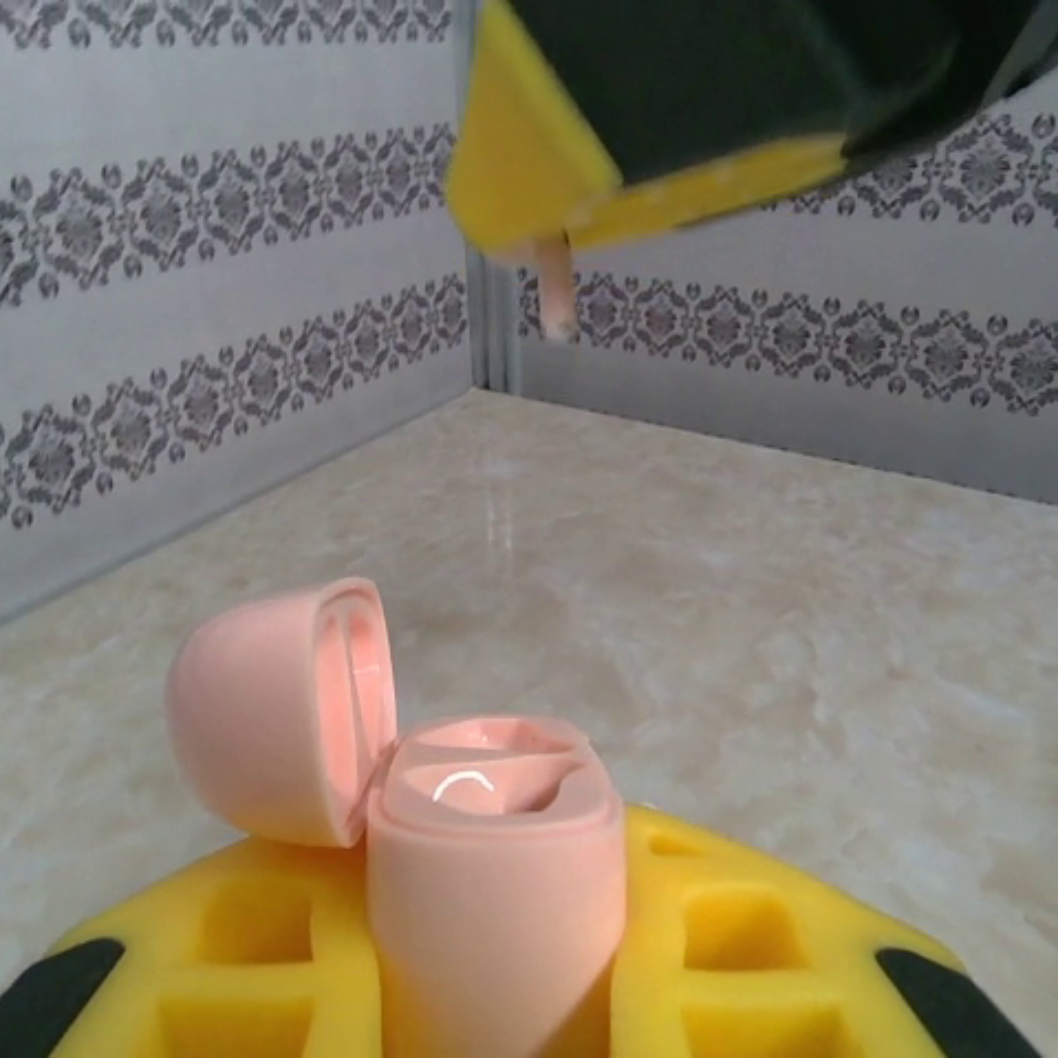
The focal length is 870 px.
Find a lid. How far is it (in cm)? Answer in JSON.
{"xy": [281, 699], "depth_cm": 6.5}
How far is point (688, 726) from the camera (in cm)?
41.1
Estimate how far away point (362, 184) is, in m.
0.710
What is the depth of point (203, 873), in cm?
7.2
